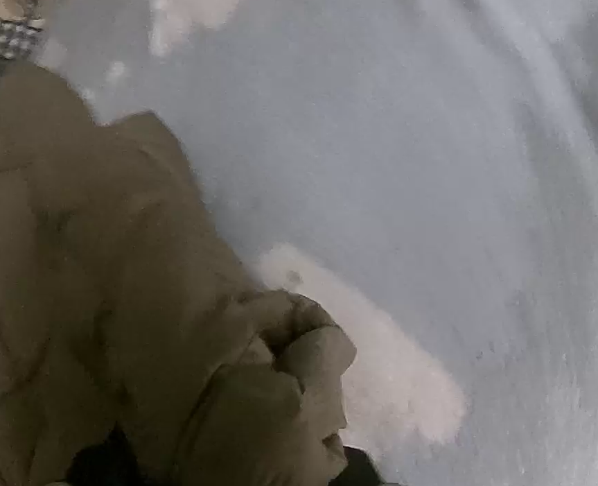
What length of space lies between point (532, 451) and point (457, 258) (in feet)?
0.24

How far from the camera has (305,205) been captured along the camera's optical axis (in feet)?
0.60

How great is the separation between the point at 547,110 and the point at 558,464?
0.13 meters

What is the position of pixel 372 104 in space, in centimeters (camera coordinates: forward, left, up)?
(18.1, -3.4, 6.1)

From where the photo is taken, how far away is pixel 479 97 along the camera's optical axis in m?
0.16

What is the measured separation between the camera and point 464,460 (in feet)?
0.41

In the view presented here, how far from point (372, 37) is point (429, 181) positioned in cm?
8.4

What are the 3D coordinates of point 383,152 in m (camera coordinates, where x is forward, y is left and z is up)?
(0.172, -0.036, 0.037)

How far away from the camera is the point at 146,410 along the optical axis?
98mm

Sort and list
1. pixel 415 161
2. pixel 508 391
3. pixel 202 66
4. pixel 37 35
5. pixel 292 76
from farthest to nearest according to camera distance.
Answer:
1. pixel 37 35
2. pixel 202 66
3. pixel 292 76
4. pixel 415 161
5. pixel 508 391

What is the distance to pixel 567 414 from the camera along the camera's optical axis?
11.3 centimetres

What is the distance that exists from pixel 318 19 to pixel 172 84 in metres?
0.11

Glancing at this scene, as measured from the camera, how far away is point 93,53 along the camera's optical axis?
36.4 centimetres

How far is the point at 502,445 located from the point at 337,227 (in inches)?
4.10

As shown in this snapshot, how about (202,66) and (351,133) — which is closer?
(351,133)

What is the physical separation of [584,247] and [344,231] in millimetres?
95

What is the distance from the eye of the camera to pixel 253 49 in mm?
232

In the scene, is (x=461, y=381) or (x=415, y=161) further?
(x=415, y=161)

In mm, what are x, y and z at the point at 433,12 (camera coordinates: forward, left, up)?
(177, -68, 111)

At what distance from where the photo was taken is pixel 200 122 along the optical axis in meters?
0.24

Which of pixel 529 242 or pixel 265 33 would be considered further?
pixel 265 33

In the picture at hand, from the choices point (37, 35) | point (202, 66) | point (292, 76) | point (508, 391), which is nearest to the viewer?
point (508, 391)

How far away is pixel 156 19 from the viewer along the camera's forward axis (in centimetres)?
30.4
